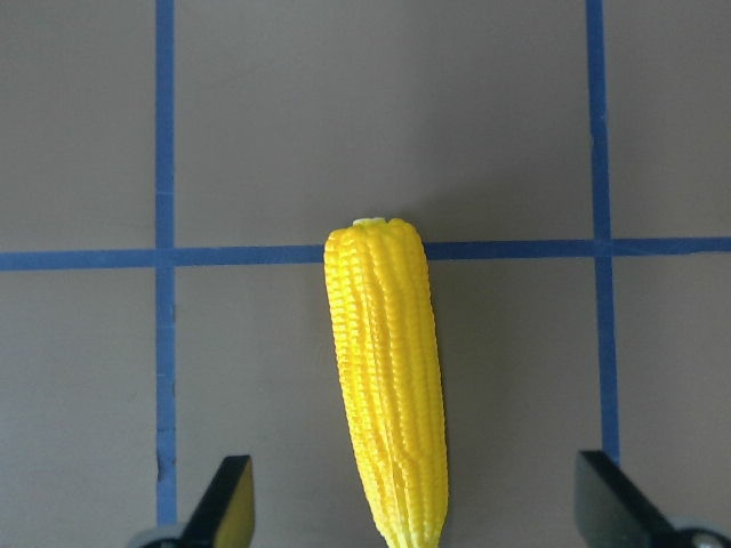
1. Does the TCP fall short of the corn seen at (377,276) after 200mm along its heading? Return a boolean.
False
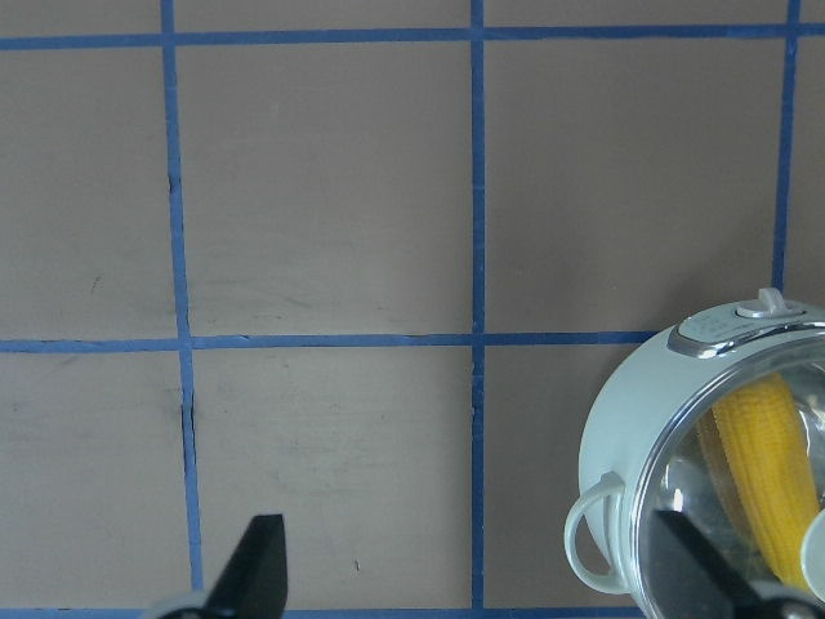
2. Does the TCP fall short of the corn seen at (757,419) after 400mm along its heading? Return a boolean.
False
